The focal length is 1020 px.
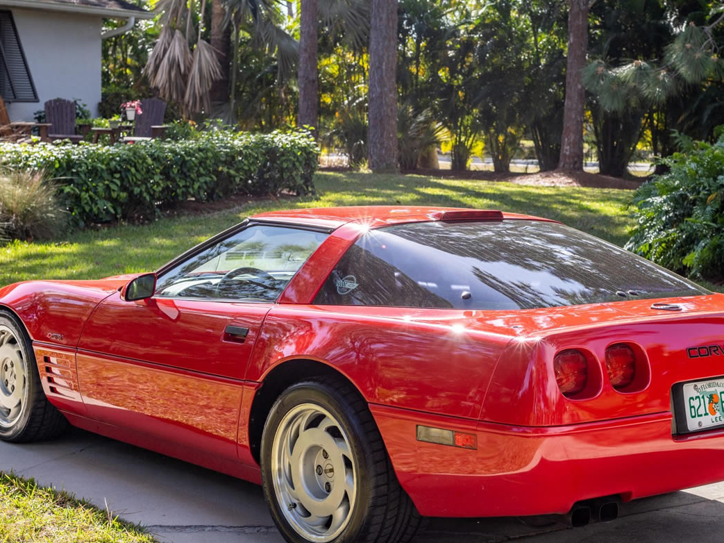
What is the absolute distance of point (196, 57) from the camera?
24282 millimetres

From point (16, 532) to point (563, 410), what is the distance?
215cm

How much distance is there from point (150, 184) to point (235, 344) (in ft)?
32.9

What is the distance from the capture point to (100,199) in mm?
13186

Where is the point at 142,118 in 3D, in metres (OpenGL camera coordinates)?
(-3.90, 2.73, -18.47)

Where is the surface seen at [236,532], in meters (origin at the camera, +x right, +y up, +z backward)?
(-0.50, -1.03, -4.06)

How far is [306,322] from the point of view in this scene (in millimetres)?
3808

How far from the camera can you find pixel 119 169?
13.3m

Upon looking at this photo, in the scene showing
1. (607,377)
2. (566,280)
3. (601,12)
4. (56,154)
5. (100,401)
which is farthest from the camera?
(601,12)

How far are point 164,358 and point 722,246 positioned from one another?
6.88 m

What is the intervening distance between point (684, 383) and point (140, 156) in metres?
11.1

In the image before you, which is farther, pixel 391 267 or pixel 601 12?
pixel 601 12

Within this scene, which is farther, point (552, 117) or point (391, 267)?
point (552, 117)

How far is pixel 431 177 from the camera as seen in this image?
21.2 m

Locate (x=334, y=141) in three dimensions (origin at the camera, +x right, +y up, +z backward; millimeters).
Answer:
(-719, 3372, -26783)

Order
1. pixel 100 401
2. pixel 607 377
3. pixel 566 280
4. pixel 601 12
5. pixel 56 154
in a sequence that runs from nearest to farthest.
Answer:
pixel 607 377 < pixel 566 280 < pixel 100 401 < pixel 56 154 < pixel 601 12

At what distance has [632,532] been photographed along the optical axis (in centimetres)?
408

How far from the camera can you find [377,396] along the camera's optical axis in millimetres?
3467

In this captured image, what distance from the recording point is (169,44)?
2449cm

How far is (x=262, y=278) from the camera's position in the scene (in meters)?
4.30

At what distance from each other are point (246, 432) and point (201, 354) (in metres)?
0.40

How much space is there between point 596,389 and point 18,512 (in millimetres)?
2400

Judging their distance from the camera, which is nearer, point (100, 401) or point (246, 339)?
point (246, 339)
